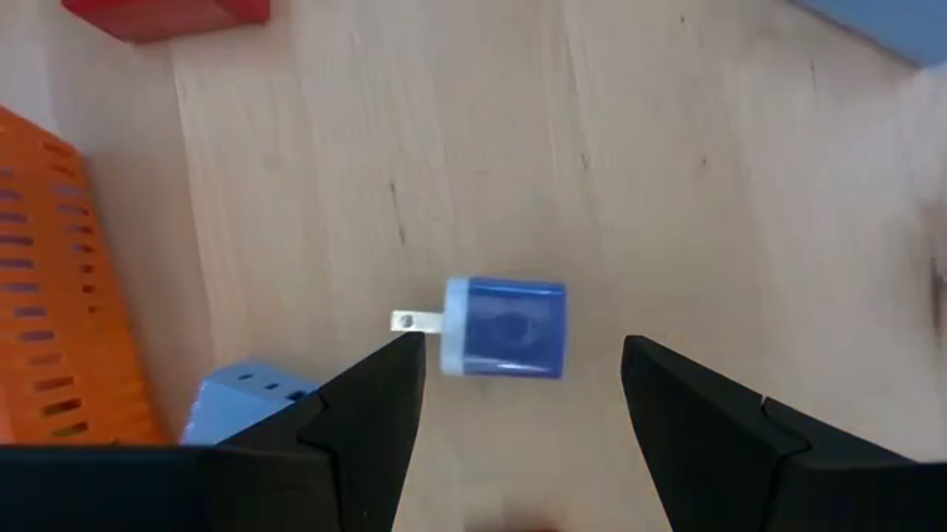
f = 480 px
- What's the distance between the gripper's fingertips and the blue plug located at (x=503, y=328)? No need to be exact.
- The straight-line distance between the gripper tips and the blue plug located at (x=503, y=328) is 2 centimeters.
